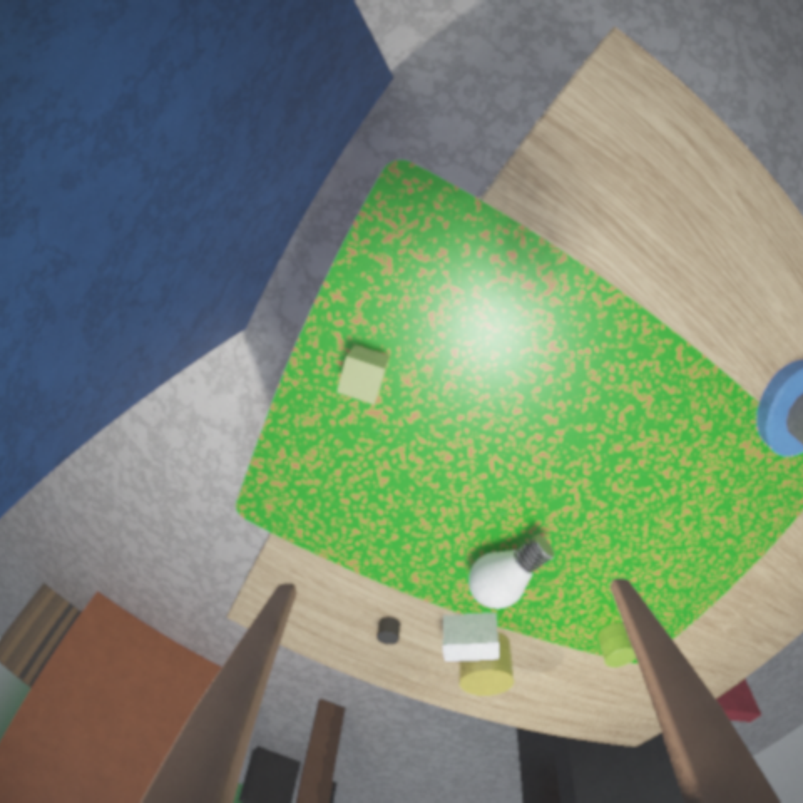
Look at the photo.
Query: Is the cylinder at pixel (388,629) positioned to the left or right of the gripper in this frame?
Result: Left.
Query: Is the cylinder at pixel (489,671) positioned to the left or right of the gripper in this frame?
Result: Right.
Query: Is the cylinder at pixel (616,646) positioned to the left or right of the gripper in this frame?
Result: Right.
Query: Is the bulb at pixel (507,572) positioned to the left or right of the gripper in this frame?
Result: Right.
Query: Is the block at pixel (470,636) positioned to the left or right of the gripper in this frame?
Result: Right.
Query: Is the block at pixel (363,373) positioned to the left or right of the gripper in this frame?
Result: Left.
